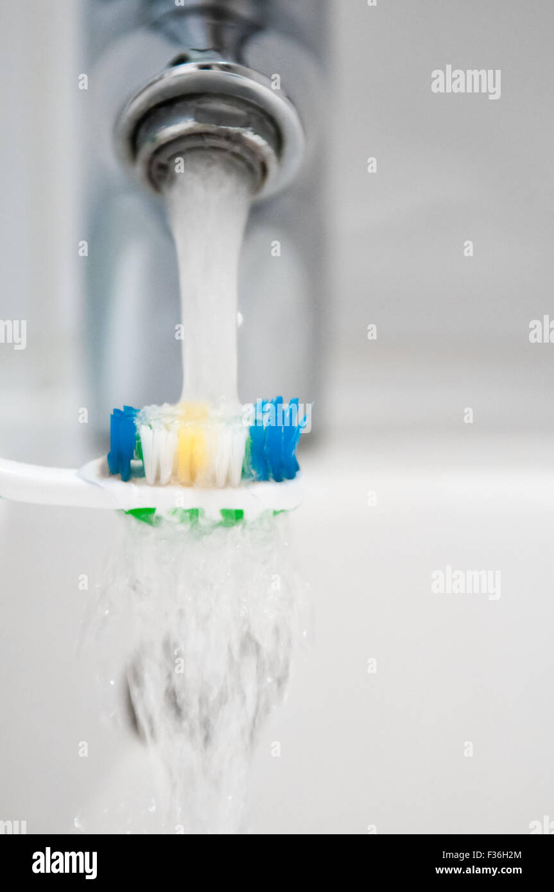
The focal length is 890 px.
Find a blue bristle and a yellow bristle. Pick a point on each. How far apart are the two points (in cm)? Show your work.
Blue bristle: pixel (275, 443), depth ≈ 12.9 cm
Yellow bristle: pixel (191, 443), depth ≈ 12.8 cm
Offset across the image ≈ 1.2 cm
Depth offset = 12.9 − 12.8 = 0.1 cm
Straight-line distance = √(offset across the image² + depth offset²) = √(1.2² + 0.1²) = 1.2 cm
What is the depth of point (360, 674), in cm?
14.7
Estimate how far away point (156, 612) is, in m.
0.14
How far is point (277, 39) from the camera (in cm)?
13.4
